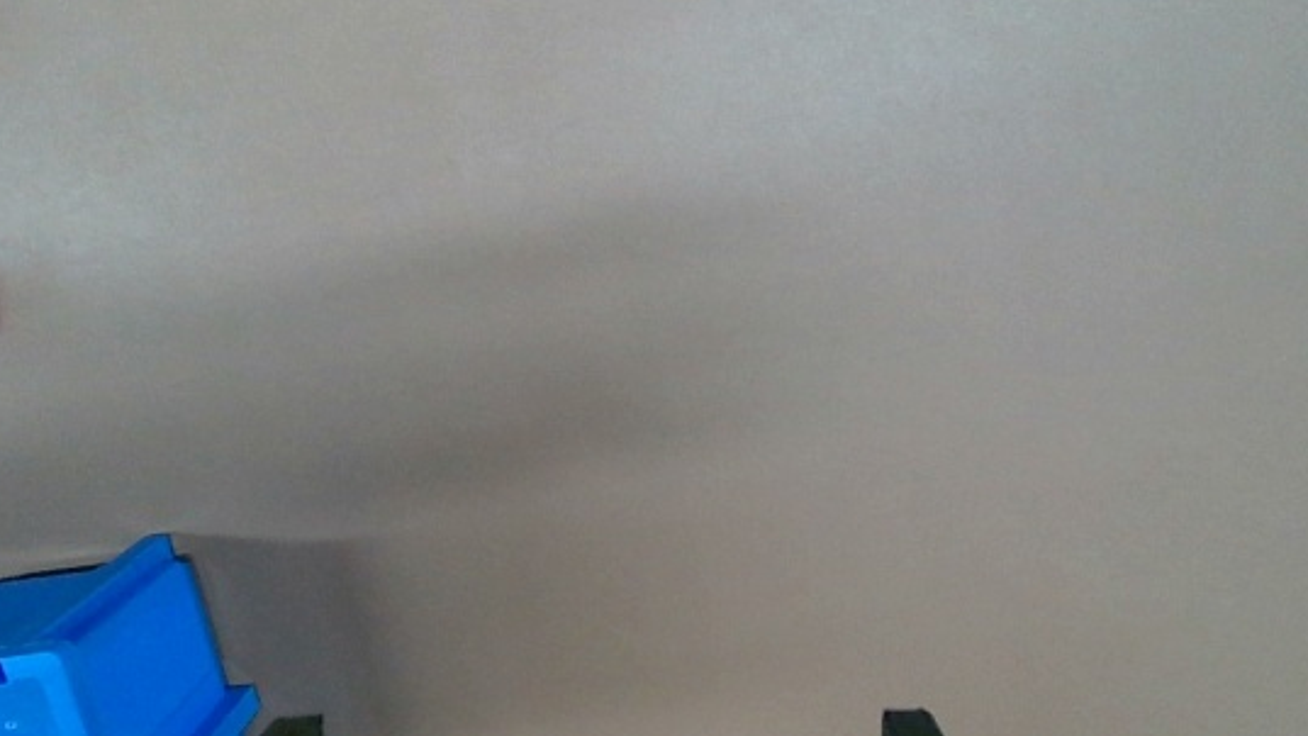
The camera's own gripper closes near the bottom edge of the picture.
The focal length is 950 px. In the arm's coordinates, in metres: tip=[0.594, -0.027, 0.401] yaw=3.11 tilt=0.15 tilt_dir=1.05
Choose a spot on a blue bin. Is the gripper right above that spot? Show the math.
Blue bin: at (64, 717)
Spot straight below the gripper: (691, 316)
Error right in the image ≈ -0.310 m
Error up in the image ≈ -0.175 m
Image right, in the arm's axes = (cos(yaw), sin(yaw)) = (cos(3.11), sin(3.11)) = (-1.000, 0.032)
Image up, in the arm's axes = (-sin(yaw), cos(yaw)) = (-0.032, -1.000)
Move = error right × image right + error up × image up = -0.310 × (-1.000, 0.032) + (-0.175) × (-0.032, -1.000) = (0.316, 0.165) m
Target = tip + move = (0.594, -0.027) + (0.316, 0.165) = (0.910, 0.138) m
Length of the move = √(0.316² + 0.165²) = 0.356 m
Lined up (within 0.02 m)? 0.356 ≥ 0.02, so no
